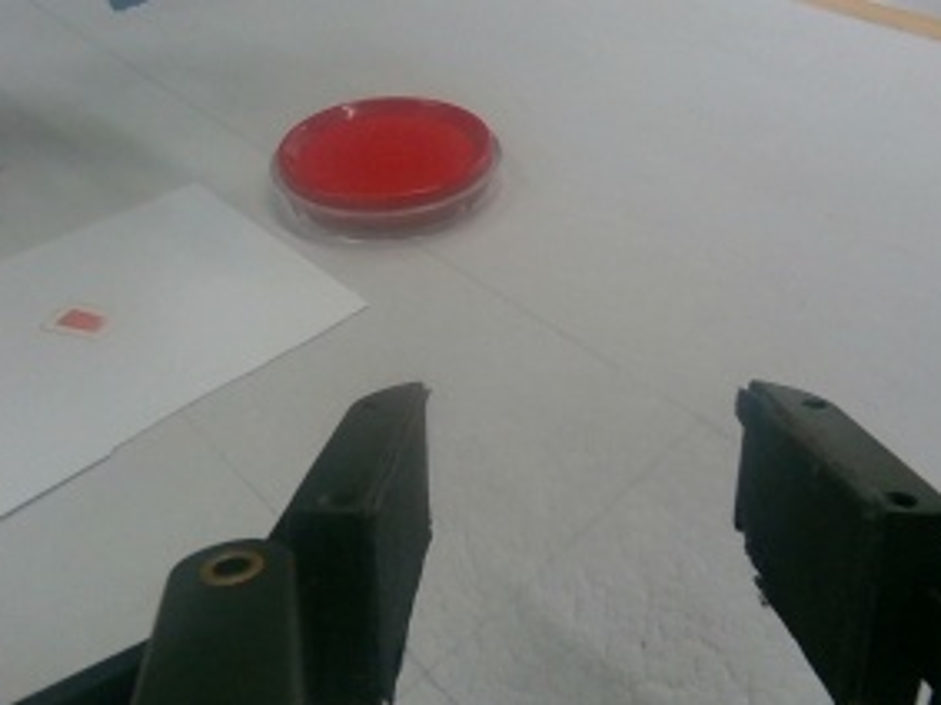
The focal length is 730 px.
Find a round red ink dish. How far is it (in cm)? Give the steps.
Position in the image: (387, 161)
Opposite edges: (274, 166), (493, 166)
Span in pixels = 493 - 274 = 219 px
Physical span ≈ 7.5 cm
Distance from the camera = focal length * physical span / span in pixels = 730 * 7.5 / 219 = 25.0 cm
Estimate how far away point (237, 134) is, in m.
0.292
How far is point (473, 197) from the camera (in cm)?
24.9
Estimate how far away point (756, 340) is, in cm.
20.6
